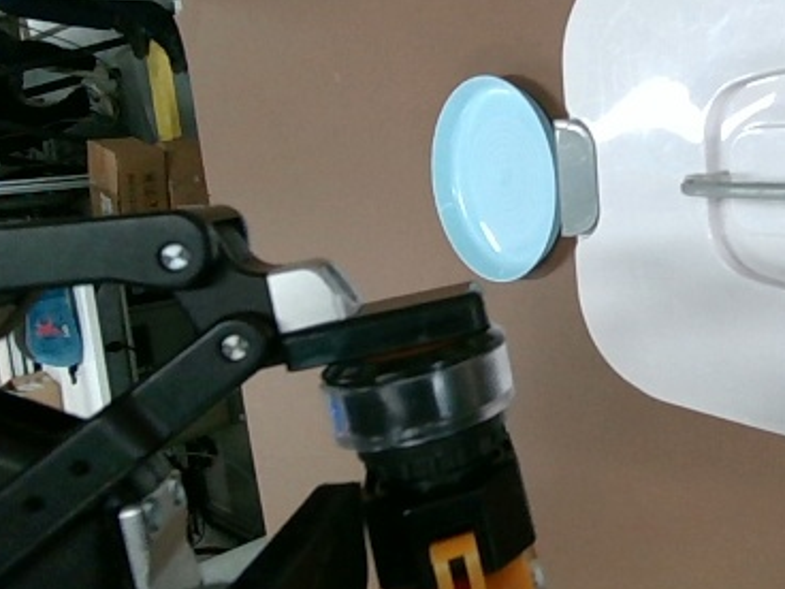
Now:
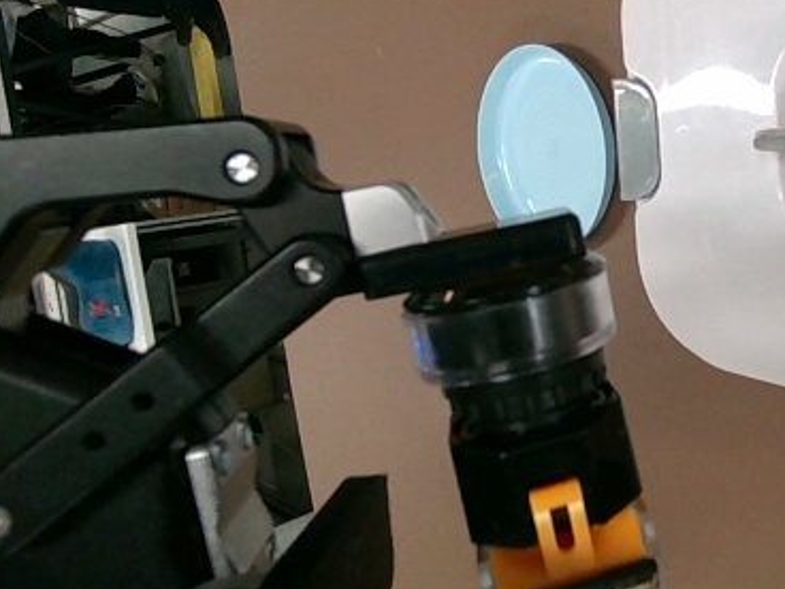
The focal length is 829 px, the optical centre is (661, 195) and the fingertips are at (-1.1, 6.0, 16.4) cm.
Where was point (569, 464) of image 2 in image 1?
[466, 519]
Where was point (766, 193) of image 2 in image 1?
[697, 232]
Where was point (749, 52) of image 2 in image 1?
[681, 99]
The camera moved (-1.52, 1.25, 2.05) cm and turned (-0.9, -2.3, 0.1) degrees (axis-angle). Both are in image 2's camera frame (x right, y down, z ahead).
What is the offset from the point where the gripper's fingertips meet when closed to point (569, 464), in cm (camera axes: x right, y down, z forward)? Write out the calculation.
Same point in image 1: (466, 519)
Lens distortion: small
With the camera's turn undone = (466, 519) rotated by (0.9, 2.3, -0.1) degrees = (502, 502)
Shift in x = 502 − 569 = -67 px
Pixels from centre = 502 − 661 = -159 px
Depth = (focal length × move right − pixels from centre × move ahead) ÷ shift = (829 × (-1.52) − (-159) × 2.05) ÷ (-67) = (-1260.08 − (-325.95)) ÷ (-67) = -934.13 ÷ (-67) = 13.9 cm
Right of the camera = (x − centre x) × depth ÷ focal length = (569 − 661) × 13.9 ÷ 829 = -1.5 cm
Down from the camera = (y − centre y) × depth ÷ focal length = (464 − 195) × 13.9 ÷ 829 = 4.5 cm
From the fingertips = (right, down, depth) − fingertips = (-1.5, 4.5, 13.9) − (-1.1, 6.0, 16.4) = (-0.4, -1.5, -2.5) cm
Is that point where the fingertips would close? maybe
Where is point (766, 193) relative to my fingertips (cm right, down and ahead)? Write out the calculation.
Same point in image 1: (697, 232)
Lens distortion: small
With the camera's turn undone = (697, 232) rotated by (0.9, 2.3, -0.1) degrees = (730, 219)
Shift in x = 730 − 766 = -36 px
Pixels from centre = 730 − 661 = 69 px
Depth = (focal length × move right − pixels from centre × move ahead) ÷ shift = (829 × (-1.52) − 69 × 2.05) ÷ (-36) = (-1260.08 − 141.45) ÷ (-36) = -1401.53 ÷ (-36) = 38.9 cm
Right of the camera = (x − centre x) × depth ÷ focal length = (766 − 661) × 38.9 ÷ 829 = 4.9 cm
Down from the camera = (y − centre y) × depth ÷ focal length = (193 − 195) × 38.9 ÷ 829 = -0.1 cm
From the fingertips = (right, down, depth) − fingertips = (4.9, -0.1, 38.9) − (-1.1, 6.0, 16.4) = (6.0, -6.1, 22.5) cm
Is that point where the fingertips would close? no
